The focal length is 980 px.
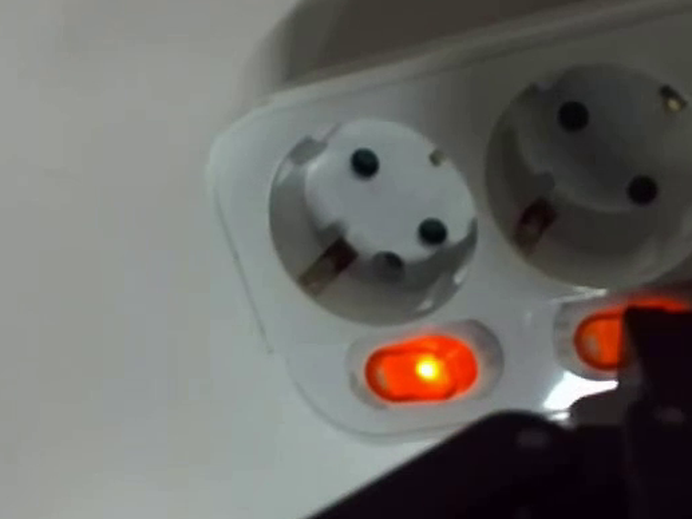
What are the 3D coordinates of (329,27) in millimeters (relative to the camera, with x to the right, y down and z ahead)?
(-3, -49, 212)

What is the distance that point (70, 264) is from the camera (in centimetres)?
24.9

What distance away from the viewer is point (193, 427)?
0.256 m

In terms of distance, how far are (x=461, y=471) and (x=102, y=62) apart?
0.150 metres

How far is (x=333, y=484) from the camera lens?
252mm

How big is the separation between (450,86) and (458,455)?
0.072 metres

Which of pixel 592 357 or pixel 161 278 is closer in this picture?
pixel 592 357

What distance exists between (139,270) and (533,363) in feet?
0.346

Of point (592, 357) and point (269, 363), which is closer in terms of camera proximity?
point (592, 357)

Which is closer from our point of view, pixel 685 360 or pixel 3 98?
pixel 685 360

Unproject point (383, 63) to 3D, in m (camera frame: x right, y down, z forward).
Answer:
(0.007, -0.034, 0.169)

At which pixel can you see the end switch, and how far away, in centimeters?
[420, 371], 18.8 centimeters

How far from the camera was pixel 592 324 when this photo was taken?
175 mm

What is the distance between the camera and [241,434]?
253 millimetres

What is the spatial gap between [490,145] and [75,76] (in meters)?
0.108

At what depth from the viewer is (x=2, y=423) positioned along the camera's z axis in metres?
0.271

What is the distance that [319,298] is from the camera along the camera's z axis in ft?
0.618

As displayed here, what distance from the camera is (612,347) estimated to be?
0.175m
